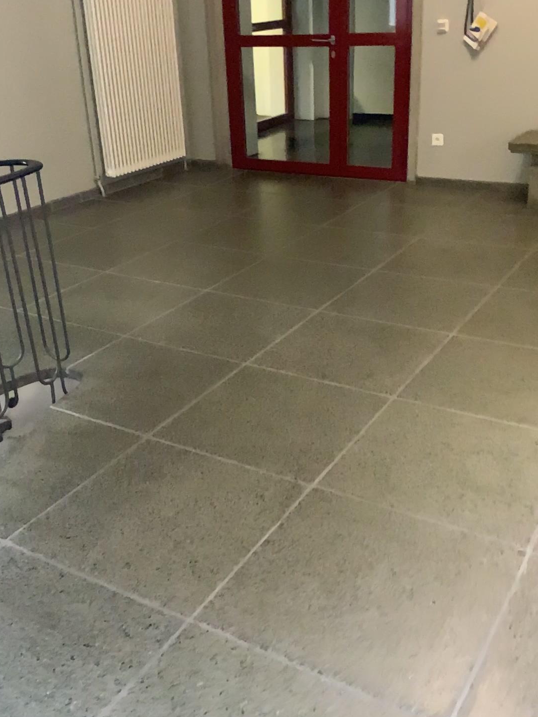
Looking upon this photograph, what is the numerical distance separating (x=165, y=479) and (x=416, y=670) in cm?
109

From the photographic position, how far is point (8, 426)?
10.1ft

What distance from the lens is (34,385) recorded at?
326 centimetres

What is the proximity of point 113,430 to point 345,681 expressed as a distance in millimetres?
1415

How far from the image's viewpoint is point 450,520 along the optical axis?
238 cm

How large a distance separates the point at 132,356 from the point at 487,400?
5.03ft

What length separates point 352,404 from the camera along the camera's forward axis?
3.05 m

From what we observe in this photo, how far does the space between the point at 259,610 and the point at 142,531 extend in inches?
19.7

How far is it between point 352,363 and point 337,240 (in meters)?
1.75

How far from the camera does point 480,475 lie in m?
2.58

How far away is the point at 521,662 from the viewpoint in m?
1.88

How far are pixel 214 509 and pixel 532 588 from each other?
96 centimetres

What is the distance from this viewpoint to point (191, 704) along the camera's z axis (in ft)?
5.96

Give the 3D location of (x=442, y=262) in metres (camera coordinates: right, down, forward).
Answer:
(0.99, -0.55, 4.50)

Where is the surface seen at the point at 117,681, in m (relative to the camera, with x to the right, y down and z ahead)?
(-0.36, 0.76, 1.88)

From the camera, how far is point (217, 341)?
12.0 feet

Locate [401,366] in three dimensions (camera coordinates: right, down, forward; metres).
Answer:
(0.55, 0.04, 3.32)

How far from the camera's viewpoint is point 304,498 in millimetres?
2524
